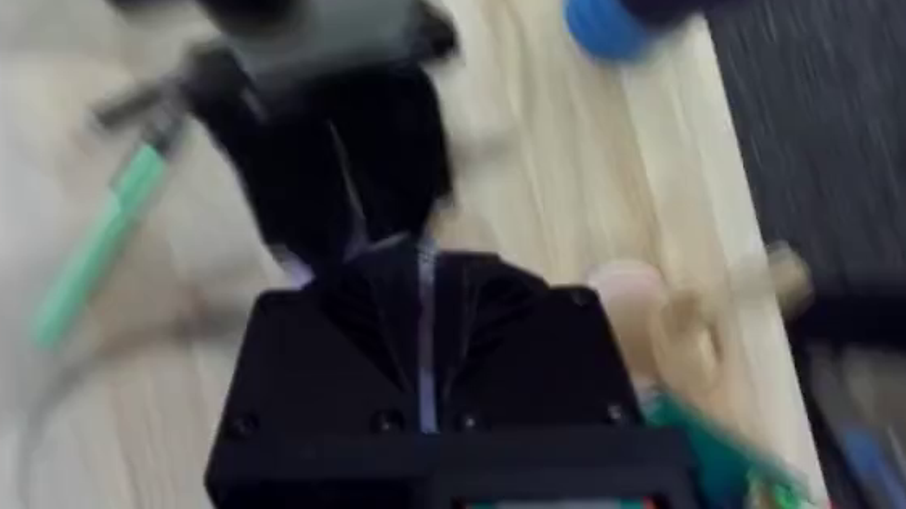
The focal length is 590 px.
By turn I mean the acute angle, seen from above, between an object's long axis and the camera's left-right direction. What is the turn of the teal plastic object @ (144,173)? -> roughly 63 deg
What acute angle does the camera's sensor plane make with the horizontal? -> roughly 19 deg
